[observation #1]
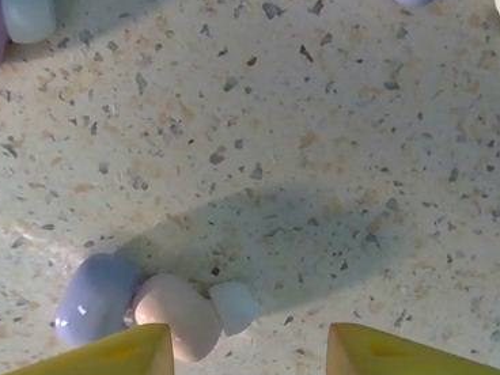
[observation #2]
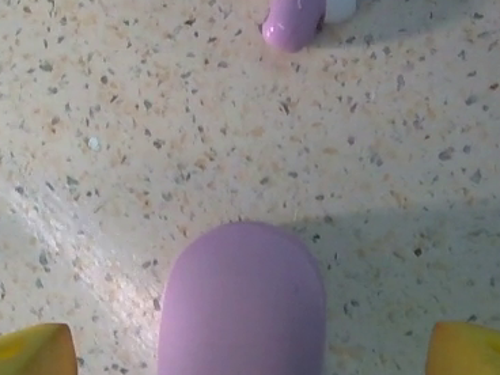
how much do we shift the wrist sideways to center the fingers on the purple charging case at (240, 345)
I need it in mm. left by 2 millimetres
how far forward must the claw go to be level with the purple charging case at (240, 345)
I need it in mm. 24 millimetres
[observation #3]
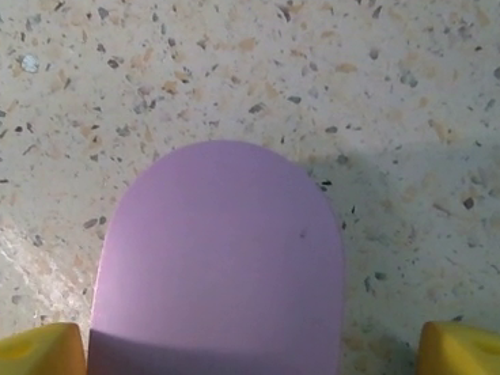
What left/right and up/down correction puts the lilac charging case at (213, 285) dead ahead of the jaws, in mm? left by 6 millimetres, then up by 17 millimetres
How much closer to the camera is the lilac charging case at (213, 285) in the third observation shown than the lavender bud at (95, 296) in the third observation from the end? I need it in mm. 31 millimetres
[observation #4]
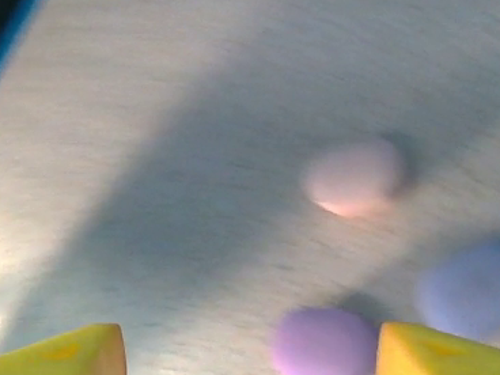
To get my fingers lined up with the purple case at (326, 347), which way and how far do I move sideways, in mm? right by 42 millimetres
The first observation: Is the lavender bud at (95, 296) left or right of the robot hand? left
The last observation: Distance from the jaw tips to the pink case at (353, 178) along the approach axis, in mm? 208 millimetres
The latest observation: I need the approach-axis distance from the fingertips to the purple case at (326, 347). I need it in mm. 136 millimetres
